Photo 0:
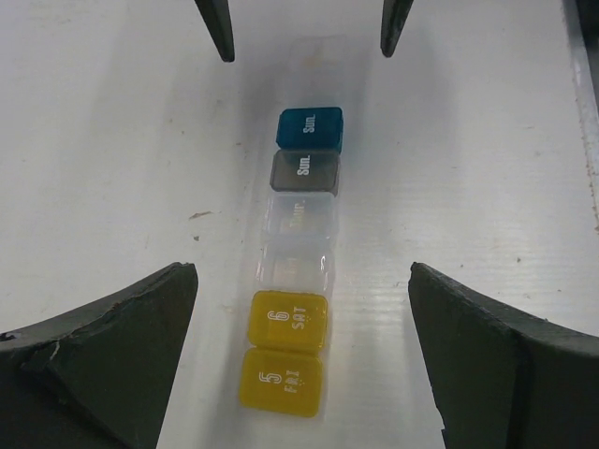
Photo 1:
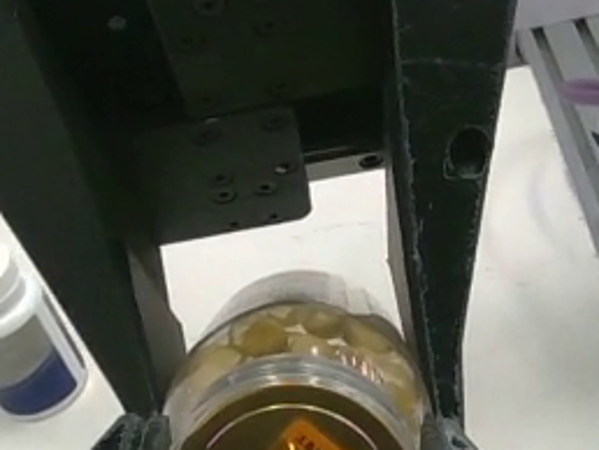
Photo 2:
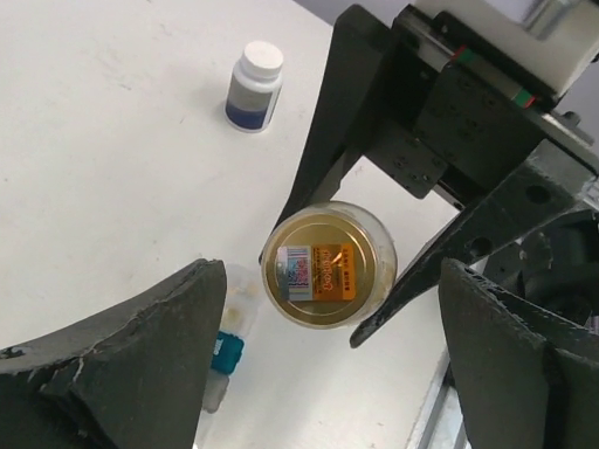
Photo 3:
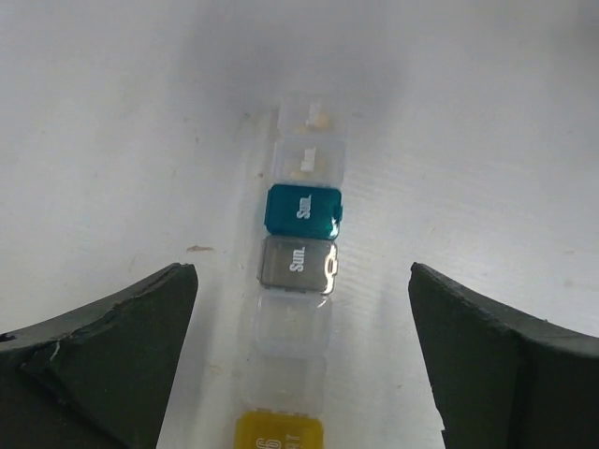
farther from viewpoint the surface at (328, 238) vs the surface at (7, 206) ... The surface at (7, 206)
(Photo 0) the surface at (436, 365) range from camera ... 11.7 cm
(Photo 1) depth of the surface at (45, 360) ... 45.1 cm
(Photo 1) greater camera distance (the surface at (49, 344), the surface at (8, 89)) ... The surface at (49, 344)
